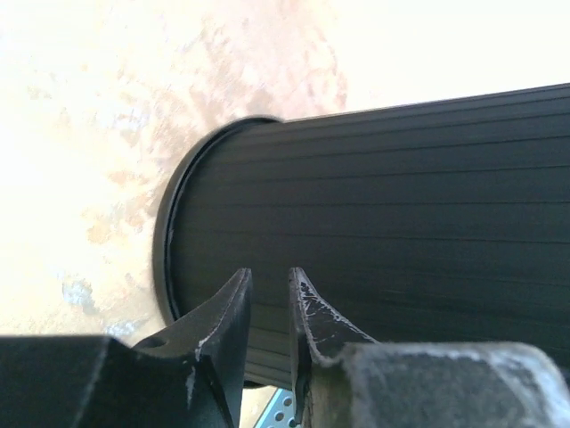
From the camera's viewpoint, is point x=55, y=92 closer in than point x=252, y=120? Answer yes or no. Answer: yes
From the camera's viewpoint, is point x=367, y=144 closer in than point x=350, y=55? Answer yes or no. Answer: yes
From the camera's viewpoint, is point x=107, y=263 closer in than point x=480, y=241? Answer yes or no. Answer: no
